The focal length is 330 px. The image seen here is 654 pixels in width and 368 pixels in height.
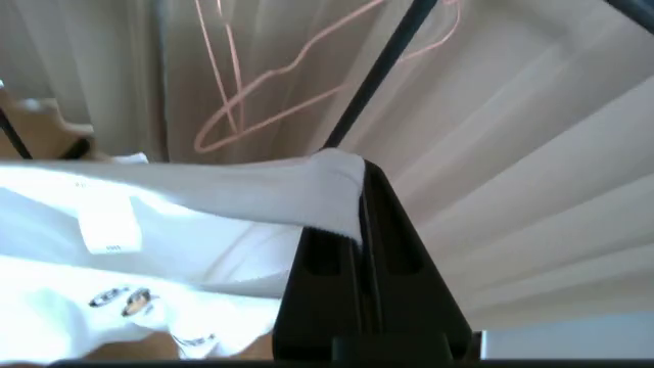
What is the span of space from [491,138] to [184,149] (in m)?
0.859

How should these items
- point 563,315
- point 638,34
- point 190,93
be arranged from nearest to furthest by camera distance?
point 638,34 → point 190,93 → point 563,315

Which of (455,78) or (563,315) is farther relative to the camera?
(563,315)

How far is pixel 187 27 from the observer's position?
672mm

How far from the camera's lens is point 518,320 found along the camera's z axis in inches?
46.43

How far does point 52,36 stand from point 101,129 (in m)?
0.307

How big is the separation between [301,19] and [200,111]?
1.379 ft

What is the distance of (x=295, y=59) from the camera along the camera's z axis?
2.354 ft

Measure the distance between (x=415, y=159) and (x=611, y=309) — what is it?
0.750 metres

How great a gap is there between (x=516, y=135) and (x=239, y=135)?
66.2cm

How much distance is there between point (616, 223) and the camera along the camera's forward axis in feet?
2.363

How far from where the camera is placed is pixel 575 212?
2.413 feet

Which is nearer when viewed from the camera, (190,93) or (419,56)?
(419,56)

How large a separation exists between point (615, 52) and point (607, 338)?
868 millimetres

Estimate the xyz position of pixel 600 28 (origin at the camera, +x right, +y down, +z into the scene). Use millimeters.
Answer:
(387, -221, 464)

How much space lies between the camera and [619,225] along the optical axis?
72.2 cm

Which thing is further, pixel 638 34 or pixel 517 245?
pixel 517 245

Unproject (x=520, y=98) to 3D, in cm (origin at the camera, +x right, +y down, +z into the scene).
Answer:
(34.6, -15.3, 58.7)

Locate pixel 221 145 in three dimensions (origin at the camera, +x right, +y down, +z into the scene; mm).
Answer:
(-320, -119, 1012)

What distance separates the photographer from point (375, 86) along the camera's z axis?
1.287 ft

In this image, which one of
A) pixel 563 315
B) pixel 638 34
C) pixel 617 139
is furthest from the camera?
pixel 563 315

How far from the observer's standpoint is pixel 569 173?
2.173 ft

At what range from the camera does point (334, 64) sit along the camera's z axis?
26.05 inches
